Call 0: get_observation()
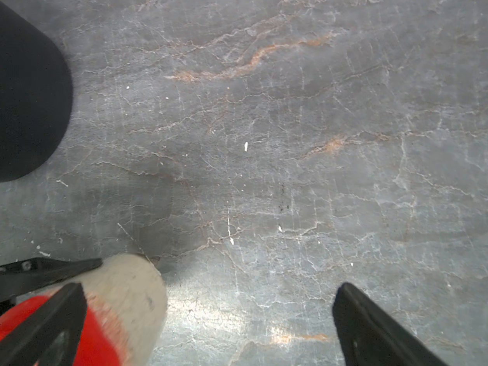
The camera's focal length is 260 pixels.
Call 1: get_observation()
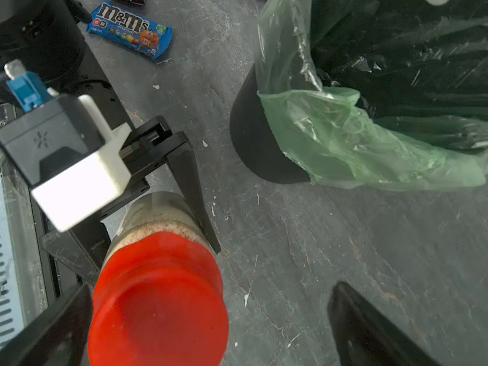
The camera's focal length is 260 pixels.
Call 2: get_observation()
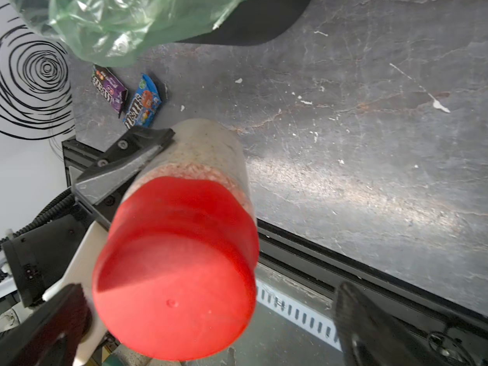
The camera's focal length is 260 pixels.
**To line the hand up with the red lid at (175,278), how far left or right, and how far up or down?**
You'd go 1.3 cm to the left and 0.8 cm up.

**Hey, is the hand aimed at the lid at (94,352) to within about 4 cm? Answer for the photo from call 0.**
no

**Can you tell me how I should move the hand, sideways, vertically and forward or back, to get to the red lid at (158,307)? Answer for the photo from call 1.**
Move 2.4 cm to the left, 2.3 cm down and 1.1 cm forward.

